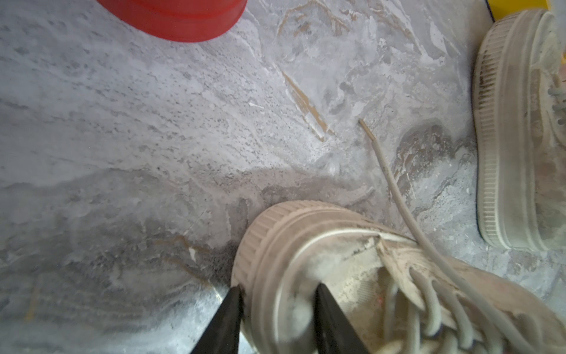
Reading the picture upward from its lower edge, which comes last, the shoe at (309, 244) or the shoelace at (433, 325)?
the shoe
If the photo is revealed on screen with a downward wipe, which of the shoelace at (433, 325) or the shoe at (309, 244) shows up first?
the shoe
If this photo were mirrored left to right, would the shoelace at (433, 325) end up on the right half?
no
Suppose the planner mirrors the frame horizontally. Which side, left or right, holds the shoelace at (433, 325)?
left
